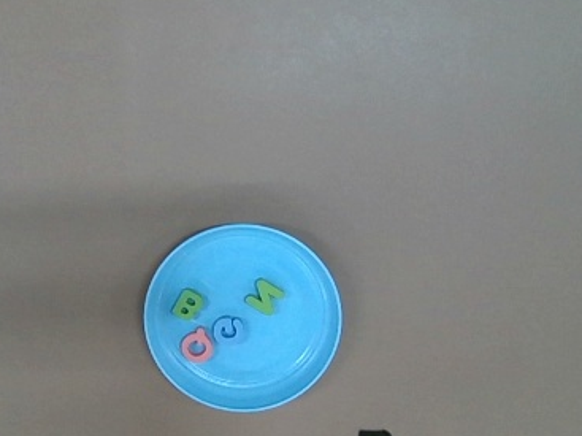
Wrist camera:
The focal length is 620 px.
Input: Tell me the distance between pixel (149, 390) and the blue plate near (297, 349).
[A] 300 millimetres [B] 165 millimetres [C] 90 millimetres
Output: [B] 165 millimetres
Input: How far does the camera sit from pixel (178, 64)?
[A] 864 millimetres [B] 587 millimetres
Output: [B] 587 millimetres
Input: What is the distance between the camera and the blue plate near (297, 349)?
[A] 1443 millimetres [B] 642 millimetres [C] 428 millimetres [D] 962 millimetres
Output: [B] 642 millimetres
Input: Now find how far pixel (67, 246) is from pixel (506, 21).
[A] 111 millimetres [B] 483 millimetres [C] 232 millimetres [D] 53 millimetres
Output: [B] 483 millimetres
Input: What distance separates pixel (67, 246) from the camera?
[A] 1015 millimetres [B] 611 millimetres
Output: [B] 611 millimetres
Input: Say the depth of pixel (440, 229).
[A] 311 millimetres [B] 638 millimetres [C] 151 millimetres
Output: [B] 638 millimetres
